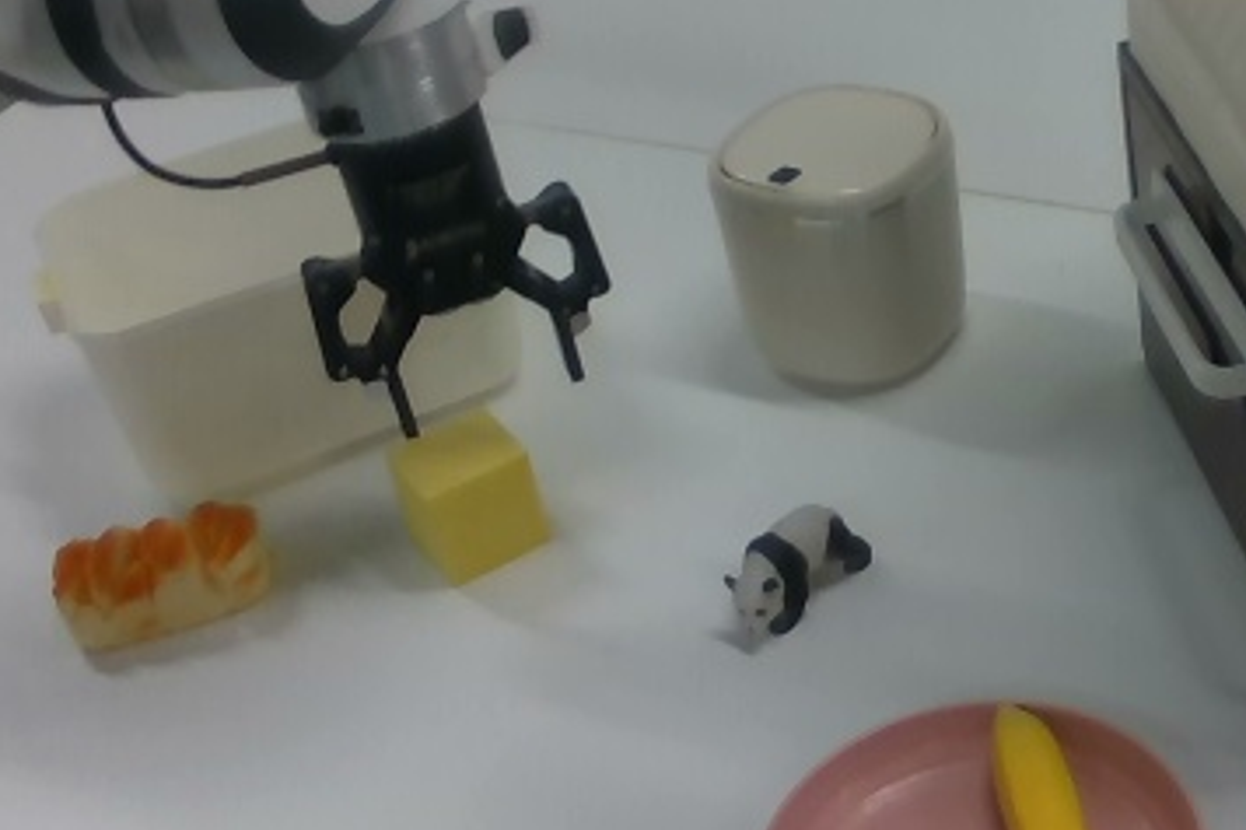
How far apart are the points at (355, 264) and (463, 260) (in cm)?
5.3
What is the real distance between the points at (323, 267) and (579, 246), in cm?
12.7
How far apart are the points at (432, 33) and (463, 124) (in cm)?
5.4
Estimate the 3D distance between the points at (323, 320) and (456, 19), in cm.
16.9
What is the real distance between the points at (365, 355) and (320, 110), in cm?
13.9
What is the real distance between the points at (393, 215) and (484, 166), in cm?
5.1
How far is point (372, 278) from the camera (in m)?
1.063
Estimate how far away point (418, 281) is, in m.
1.062
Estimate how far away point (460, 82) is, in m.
1.019
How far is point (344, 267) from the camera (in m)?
1.061
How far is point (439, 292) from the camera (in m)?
1.077
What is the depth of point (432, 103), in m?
1.008
